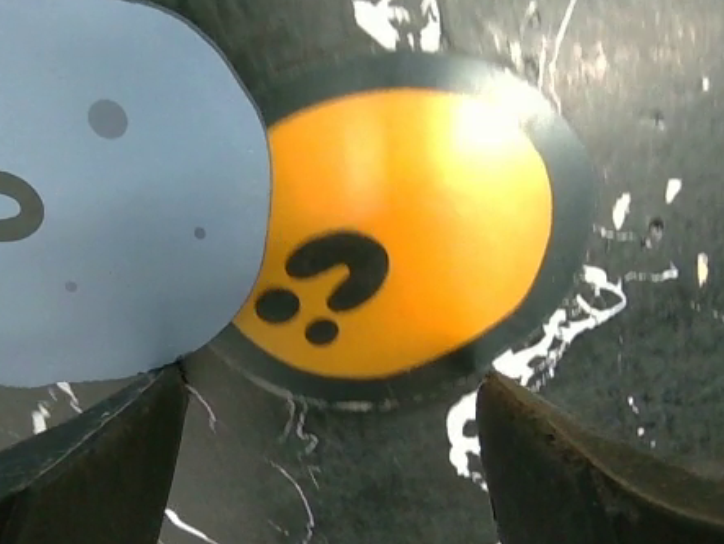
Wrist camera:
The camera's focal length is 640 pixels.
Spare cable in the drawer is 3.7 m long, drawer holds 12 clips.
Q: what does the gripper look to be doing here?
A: Probably picking up or stacking flat coasters
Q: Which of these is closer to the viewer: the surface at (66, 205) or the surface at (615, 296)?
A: The surface at (66, 205)
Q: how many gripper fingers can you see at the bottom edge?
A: Two
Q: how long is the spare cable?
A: 3.7 m
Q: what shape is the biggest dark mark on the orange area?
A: It's a thick curved hook, a bit like a fat comma.
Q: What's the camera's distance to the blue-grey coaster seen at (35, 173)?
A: 117 mm
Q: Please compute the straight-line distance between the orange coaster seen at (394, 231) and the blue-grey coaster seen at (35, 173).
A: 71 mm
